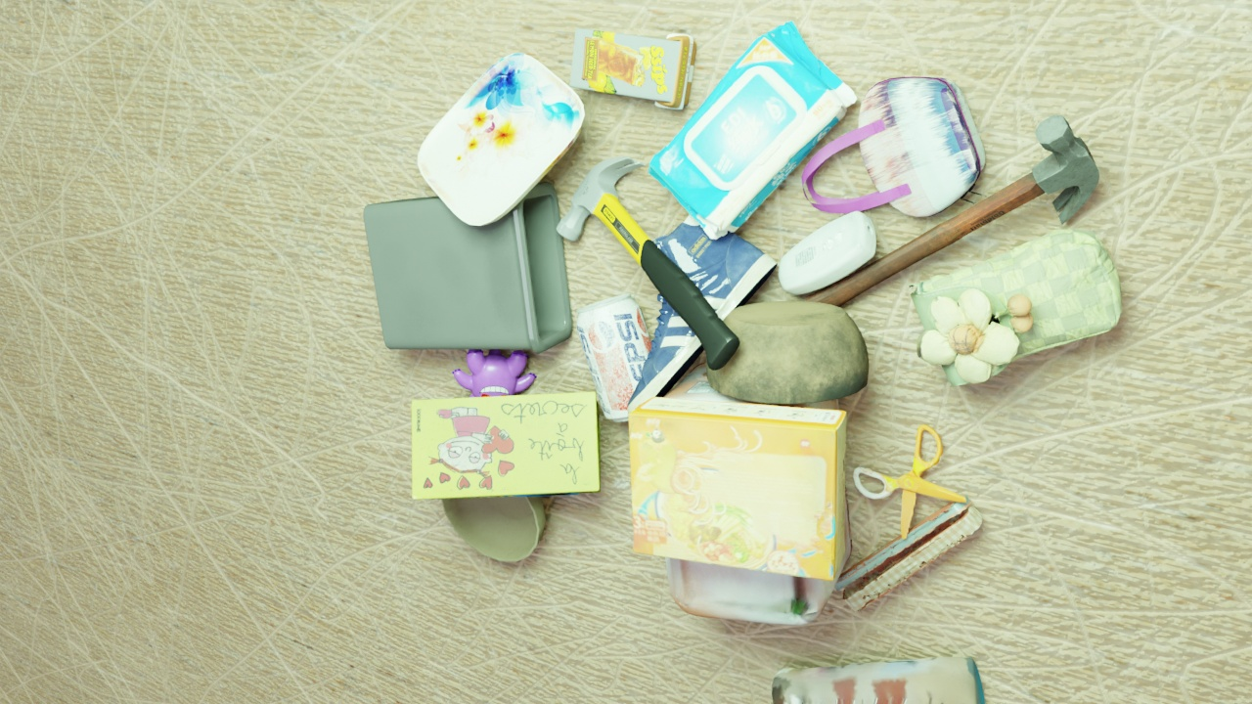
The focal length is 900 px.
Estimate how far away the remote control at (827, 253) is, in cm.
92.7
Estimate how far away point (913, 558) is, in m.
0.958
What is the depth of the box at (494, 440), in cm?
107.4
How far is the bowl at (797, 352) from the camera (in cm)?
90.3
